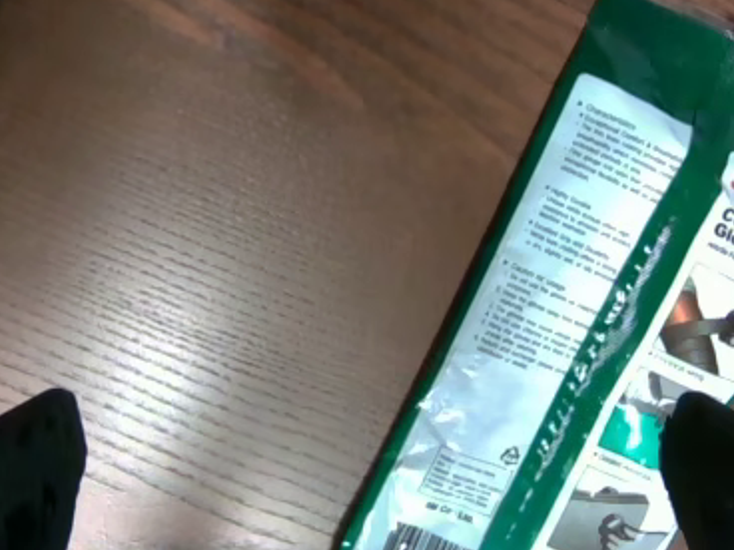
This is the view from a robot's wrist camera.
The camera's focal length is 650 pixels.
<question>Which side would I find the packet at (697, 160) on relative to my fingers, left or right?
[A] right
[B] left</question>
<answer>[A]</answer>
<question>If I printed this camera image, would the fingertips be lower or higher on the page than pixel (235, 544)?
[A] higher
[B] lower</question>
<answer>[A]</answer>
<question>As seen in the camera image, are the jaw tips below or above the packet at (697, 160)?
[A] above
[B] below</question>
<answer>[B]</answer>
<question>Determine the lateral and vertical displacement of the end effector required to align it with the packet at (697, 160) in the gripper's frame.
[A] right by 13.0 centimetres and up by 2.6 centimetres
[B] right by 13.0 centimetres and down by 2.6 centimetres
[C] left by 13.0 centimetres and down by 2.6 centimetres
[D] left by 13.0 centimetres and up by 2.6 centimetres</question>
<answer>[B]</answer>
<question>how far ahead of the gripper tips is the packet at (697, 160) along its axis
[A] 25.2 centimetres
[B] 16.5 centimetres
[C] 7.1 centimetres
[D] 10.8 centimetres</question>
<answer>[B]</answer>
